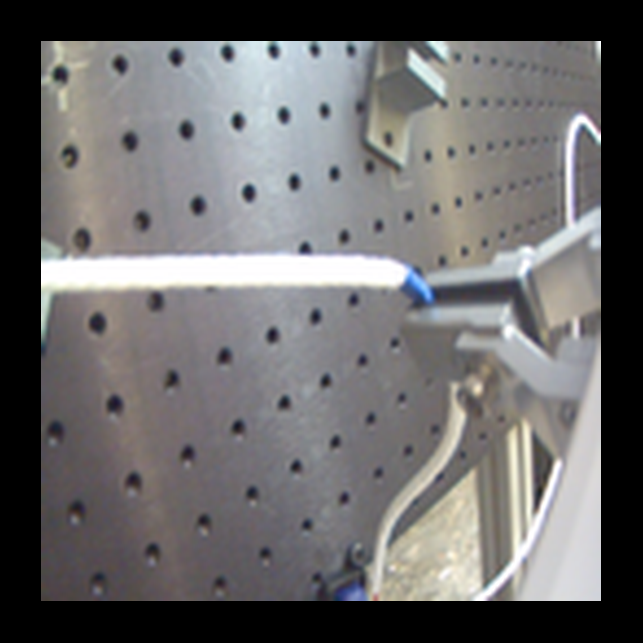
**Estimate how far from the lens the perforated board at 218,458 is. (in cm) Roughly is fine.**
~19 centimeters

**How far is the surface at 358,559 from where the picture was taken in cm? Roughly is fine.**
~23 centimeters

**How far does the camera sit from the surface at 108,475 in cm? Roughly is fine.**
~16 centimeters

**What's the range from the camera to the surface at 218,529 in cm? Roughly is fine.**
~19 centimeters

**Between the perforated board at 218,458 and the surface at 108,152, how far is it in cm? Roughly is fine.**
~10 centimeters

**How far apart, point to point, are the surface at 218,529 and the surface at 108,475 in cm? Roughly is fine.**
~5 centimeters

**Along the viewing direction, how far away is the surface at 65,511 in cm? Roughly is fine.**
~15 centimeters

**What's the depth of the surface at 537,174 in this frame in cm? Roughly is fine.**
~36 centimeters

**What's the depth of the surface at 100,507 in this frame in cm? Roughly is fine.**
~16 centimeters

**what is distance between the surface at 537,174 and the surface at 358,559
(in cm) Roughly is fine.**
~28 centimeters

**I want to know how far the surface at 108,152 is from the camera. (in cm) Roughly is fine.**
~16 centimeters

